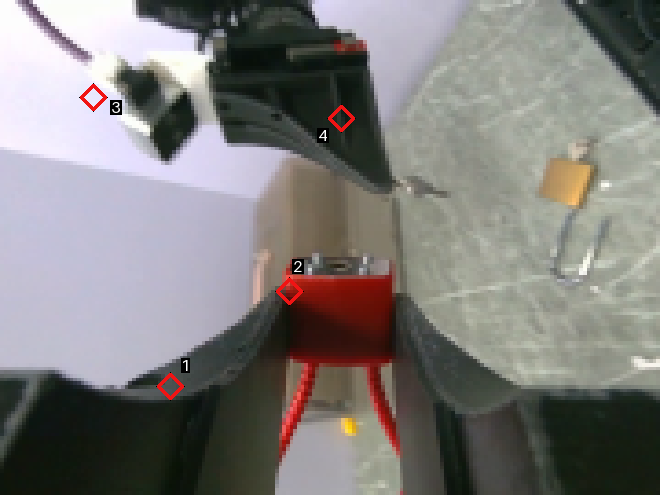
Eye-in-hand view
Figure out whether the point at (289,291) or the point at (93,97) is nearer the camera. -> The point at (289,291) is the nearer one.
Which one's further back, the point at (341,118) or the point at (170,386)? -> I'd go with the point at (341,118).
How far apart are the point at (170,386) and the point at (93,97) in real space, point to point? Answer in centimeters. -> Best guess: 89.5 cm.
